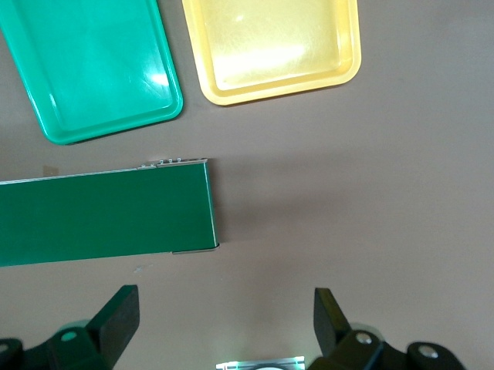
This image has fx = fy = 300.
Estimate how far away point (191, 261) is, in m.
0.60
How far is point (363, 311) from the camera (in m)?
0.63
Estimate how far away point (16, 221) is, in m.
0.51
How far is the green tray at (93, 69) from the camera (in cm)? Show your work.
Real size ≈ 25.2 cm
Edges: (20, 75), (167, 40)
Size in the image = sqrt((167 - 20)^2 + (75 - 40)^2) = 151 px
Distance from the camera = focal length * real size / size in the image = 300 * 25.2 / 151 = 50.1 cm
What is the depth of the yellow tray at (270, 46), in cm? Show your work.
Real size ≈ 27.3 cm
Edges: (192, 52), (360, 52)
Size in the image = 360 - 192 = 168 px
Distance from the camera = focal length * real size / size in the image = 300 * 27.3 / 168 = 48.8 cm
